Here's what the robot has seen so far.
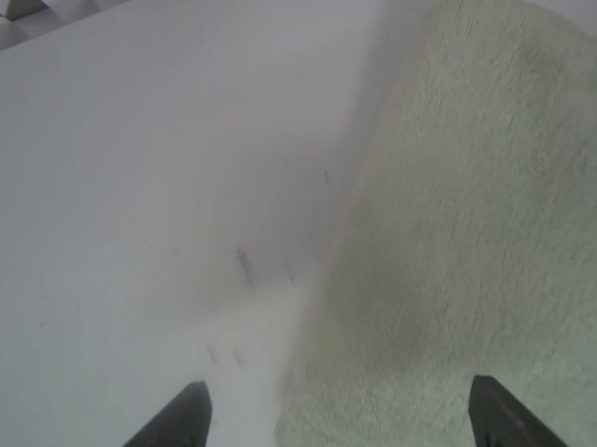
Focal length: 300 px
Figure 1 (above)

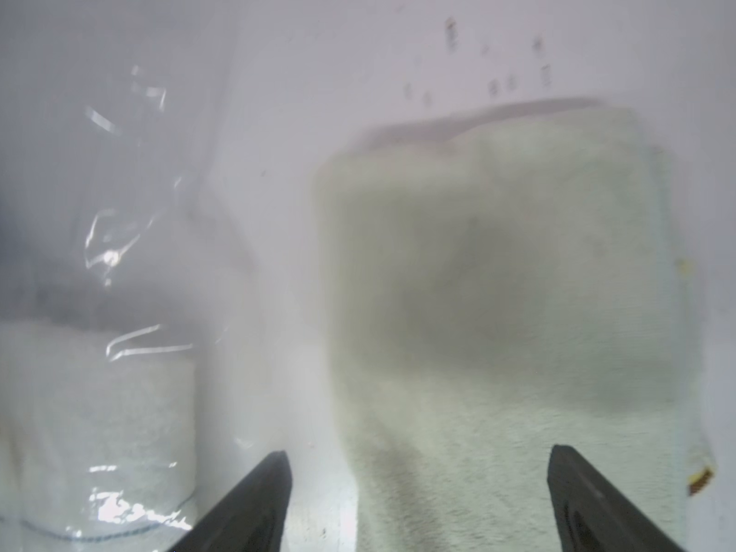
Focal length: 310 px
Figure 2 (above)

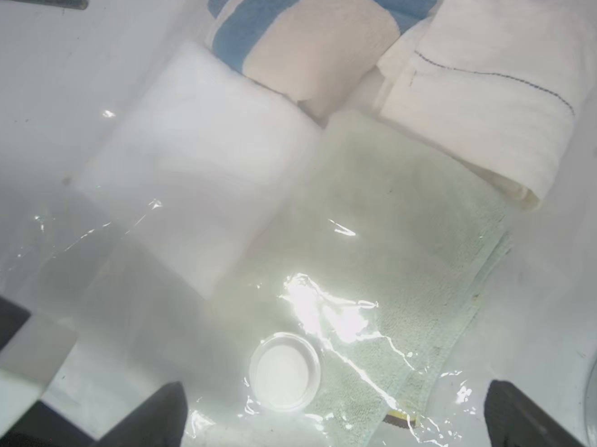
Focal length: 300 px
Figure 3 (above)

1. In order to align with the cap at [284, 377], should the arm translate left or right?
Left
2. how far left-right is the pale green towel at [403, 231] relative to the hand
Right by 6.9 centimetres
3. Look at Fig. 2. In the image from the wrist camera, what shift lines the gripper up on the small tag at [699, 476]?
Right by 15.3 centimetres, down by 6.4 centimetres
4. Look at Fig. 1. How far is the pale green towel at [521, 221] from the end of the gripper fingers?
Approximately 12.2 centimetres
